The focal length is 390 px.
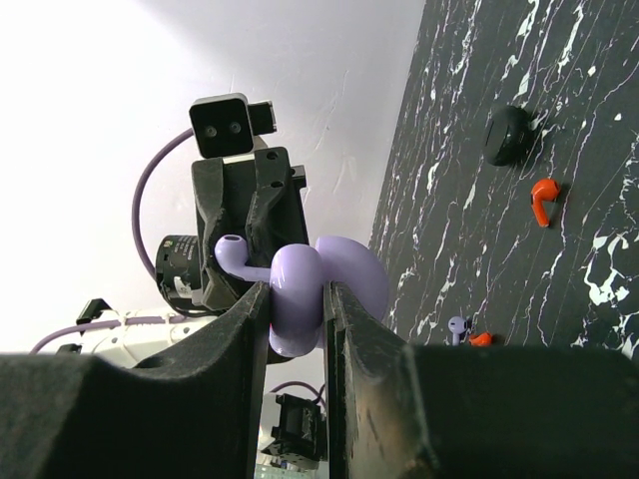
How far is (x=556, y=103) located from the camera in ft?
0.93

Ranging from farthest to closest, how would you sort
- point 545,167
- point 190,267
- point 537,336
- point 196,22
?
1. point 196,22
2. point 190,267
3. point 545,167
4. point 537,336

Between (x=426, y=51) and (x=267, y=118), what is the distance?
457 millimetres

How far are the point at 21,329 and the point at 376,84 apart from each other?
0.89 m

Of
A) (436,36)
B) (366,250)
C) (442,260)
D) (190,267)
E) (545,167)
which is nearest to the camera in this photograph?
(366,250)

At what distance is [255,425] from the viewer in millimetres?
104

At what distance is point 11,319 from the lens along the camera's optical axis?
811mm

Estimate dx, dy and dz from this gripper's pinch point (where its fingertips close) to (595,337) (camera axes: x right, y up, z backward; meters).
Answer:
(0.160, -0.035, -0.064)

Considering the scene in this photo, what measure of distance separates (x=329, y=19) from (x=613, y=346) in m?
0.70

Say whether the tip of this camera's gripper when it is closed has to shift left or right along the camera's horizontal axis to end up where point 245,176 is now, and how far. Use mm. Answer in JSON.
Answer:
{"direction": "left", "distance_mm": 44}

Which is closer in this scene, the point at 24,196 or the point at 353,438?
the point at 353,438

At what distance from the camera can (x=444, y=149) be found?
0.48 m

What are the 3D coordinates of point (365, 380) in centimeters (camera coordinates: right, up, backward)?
(0.6, -1.9, -5.5)

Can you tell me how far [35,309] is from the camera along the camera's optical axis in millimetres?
809

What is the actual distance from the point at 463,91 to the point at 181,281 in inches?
14.76

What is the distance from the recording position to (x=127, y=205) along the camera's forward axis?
0.77 metres

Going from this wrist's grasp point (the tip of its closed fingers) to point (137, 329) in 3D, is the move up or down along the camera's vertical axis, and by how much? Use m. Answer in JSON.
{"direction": "down", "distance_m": 0.072}

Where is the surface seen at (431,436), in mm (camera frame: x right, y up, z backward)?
(10, -17, -33)

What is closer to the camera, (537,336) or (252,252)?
(252,252)

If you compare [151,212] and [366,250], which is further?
[151,212]

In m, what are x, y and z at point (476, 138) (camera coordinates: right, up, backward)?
(0.161, 0.108, -0.401)

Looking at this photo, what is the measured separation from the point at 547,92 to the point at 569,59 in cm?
2.6

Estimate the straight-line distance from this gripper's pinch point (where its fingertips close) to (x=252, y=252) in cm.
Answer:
3.4

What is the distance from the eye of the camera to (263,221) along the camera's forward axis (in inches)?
7.44

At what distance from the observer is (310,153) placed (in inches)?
30.31

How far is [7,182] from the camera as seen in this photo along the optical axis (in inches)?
29.20

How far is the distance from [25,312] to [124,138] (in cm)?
42.7
